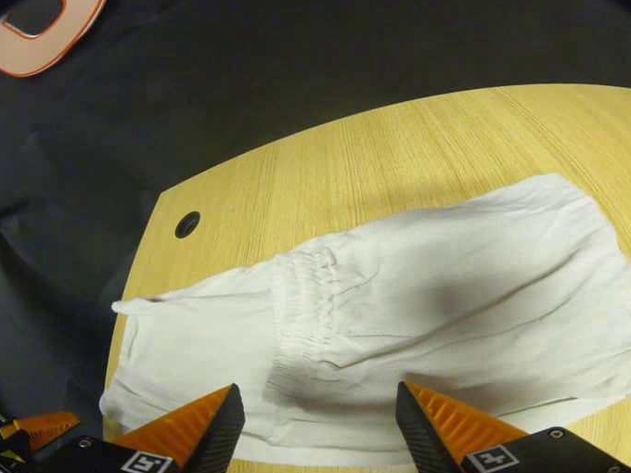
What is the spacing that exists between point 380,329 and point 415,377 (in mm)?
63

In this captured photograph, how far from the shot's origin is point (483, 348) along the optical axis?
5.90 inches

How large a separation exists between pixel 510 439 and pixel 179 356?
353 millimetres

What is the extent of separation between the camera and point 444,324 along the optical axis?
0.19 metres

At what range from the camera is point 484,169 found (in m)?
0.30

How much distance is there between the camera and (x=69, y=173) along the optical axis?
40.6 centimetres

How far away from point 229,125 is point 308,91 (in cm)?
14.1

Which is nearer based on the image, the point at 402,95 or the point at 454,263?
the point at 454,263

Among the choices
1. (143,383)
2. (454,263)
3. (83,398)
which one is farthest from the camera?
(83,398)

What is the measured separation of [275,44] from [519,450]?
455mm

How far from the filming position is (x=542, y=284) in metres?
0.16

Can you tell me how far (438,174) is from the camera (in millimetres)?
324

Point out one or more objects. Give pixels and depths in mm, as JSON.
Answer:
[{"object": "elastic waist", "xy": [296, 294], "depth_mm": 232}, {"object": "white trousers", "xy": [421, 313], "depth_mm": 207}, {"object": "wooden desk", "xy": [458, 155], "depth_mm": 327}]

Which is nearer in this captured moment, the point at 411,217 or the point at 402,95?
the point at 411,217

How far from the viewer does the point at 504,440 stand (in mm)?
67

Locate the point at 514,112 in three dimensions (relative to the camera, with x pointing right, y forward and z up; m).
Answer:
(0.287, 0.327, 0.213)

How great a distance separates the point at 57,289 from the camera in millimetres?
570

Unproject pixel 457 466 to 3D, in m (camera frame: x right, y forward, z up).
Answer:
(0.046, 0.058, -0.081)
